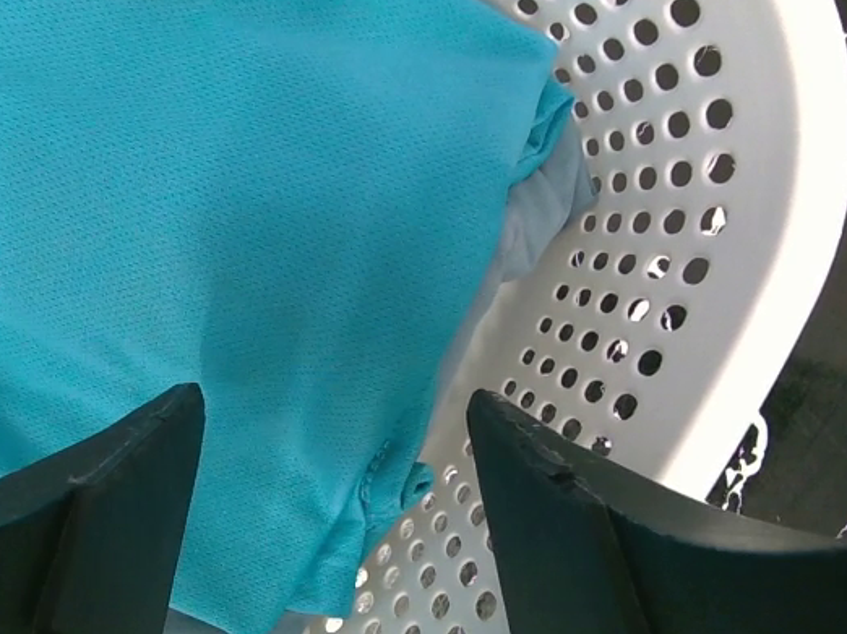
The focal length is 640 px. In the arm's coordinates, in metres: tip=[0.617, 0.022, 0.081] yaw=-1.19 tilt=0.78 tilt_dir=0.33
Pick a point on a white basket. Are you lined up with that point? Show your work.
White basket: pixel (752, 226)
Spot straight below the gripper: (335, 397)
Offset right in the image ≈ 0.085 m
Offset up in the image ≈ 0.042 m
Image right, in the arm's axes = (cos(yaw), sin(yaw)) = (cos(-1.19), sin(-1.19)) = (0.372, -0.928)
Image up, in the arm's axes = (-sin(yaw), cos(yaw)) = (0.928, 0.372)
Move = offset right × image right + offset up × image up = 0.085 × (0.372, -0.928) + 0.042 × (0.928, 0.372) = (0.071, -0.063) m
Target = tip + move = (0.617, 0.022) + (0.071, -0.063) = (0.688, -0.041) m
Length of the move = √(0.071² + (-0.063)²) = 0.095 m
Lined up (within 0.02 m)? 0.095 ≥ 0.02, so no
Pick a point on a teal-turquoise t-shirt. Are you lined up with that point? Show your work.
Teal-turquoise t-shirt: pixel (138, 161)
Spot straight below the gripper: (335, 397)
Offset right in the image ≈ -0.048 m
Offset up in the image ≈ 0.057 m
Image right, in the arm's axes = (cos(yaw), sin(yaw)) = (cos(-1.19), sin(-1.19)) = (0.372, -0.928)
Image up, in the arm's axes = (-sin(yaw), cos(yaw)) = (0.928, 0.372)
Move = offset right × image right + offset up × image up = -0.048 × (0.372, -0.928) + 0.057 × (0.928, 0.372) = (0.035, 0.066) m
Target = tip + move = (0.617, 0.022) + (0.035, 0.066) = (0.652, 0.088) m
Length of the move = √(0.035² + 0.066²) = 0.075 m
Lined up (within 0.02 m)? 0.075 ≥ 0.02, so no
